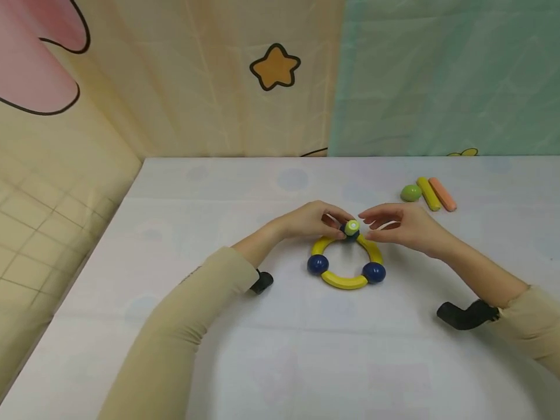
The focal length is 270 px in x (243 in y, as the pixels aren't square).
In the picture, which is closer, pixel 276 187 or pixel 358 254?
pixel 358 254

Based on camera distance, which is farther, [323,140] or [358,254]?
[323,140]

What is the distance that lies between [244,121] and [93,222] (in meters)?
0.377

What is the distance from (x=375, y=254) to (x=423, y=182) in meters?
0.214

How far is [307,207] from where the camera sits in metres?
0.426

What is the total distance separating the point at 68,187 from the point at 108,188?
75 millimetres

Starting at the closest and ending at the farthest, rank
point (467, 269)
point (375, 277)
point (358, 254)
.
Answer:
1. point (467, 269)
2. point (375, 277)
3. point (358, 254)

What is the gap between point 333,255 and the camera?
1.503 feet

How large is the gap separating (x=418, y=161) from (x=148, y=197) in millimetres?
592

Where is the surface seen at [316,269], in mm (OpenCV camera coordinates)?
(59, 105, 431)

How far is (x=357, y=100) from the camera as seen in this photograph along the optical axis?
1.632 feet

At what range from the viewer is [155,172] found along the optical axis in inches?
24.56

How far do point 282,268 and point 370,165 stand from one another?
0.323 meters

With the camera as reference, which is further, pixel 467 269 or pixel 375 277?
pixel 375 277

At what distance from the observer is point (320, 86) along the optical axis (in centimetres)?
49.6

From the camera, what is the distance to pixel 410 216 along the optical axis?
0.368 m

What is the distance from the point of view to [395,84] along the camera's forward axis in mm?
462

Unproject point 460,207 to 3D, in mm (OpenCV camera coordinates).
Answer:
(339, -5, 501)

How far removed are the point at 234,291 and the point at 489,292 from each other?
0.974ft

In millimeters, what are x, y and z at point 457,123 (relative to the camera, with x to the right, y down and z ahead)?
(351, -188, 527)

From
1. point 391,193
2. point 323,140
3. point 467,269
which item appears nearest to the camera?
point 467,269

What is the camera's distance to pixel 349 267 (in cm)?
44.2

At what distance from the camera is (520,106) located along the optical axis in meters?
0.485
